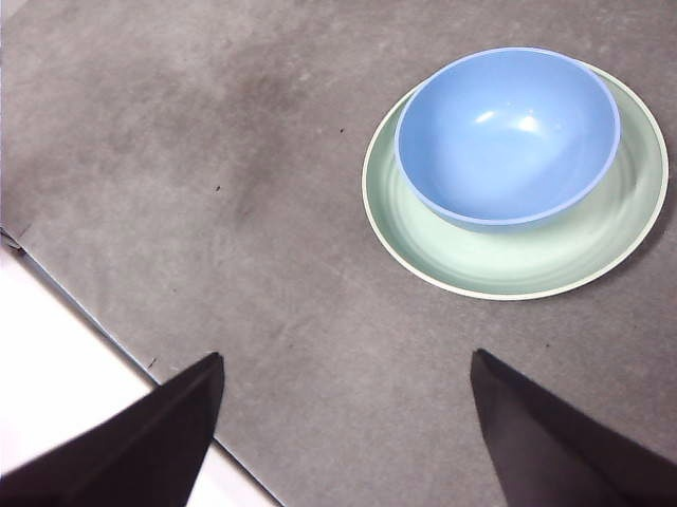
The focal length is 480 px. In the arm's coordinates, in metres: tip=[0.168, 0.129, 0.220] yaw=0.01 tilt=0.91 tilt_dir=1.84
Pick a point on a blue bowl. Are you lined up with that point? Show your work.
Blue bowl: at (506, 137)
Where the gripper would land if it went straight down: (448, 450)
Offset right in the image ≈ 0.067 m
Offset up in the image ≈ 0.223 m
Image right, in the arm's axes = (cos(yaw), sin(yaw)) = (cos(0.01), sin(0.01)) = (1.000, 0.010)
Image up, in the arm's axes = (-sin(yaw), cos(yaw)) = (-0.010, 1.000)
Move = offset right × image right + offset up × image up = 0.067 × (1.000, 0.010) + 0.223 × (-0.010, 1.000) = (0.065, 0.224) m
Goal = tip + move = (0.168, 0.129) + (0.065, 0.224) = (0.233, 0.353) m
Distance to move = √(0.065² + 0.224²) = 0.233 m
Lined up (within 0.02 m)? 0.233 ≥ 0.02, so no
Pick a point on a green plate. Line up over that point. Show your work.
Green plate: at (544, 261)
Where the gripper would land if it went straight down: (448, 450)
Offset right in the image ≈ 0.075 m
Offset up in the image ≈ 0.116 m
Image right, in the arm's axes = (cos(yaw), sin(yaw)) = (cos(0.01), sin(0.01)) = (1.000, 0.010)
Image up, in the arm's axes = (-sin(yaw), cos(yaw)) = (-0.010, 1.000)
Move = offset right × image right + offset up × image up = 0.075 × (1.000, 0.010) + 0.116 × (-0.010, 1.000) = (0.074, 0.117) m
Goal = tip + move = (0.168, 0.129) + (0.074, 0.117) = (0.242, 0.246) m
Distance to move = √(0.074² + 0.117²) = 0.138 m
Lined up before the move (within 0.02 m)? 0.138 ≥ 0.02, so no
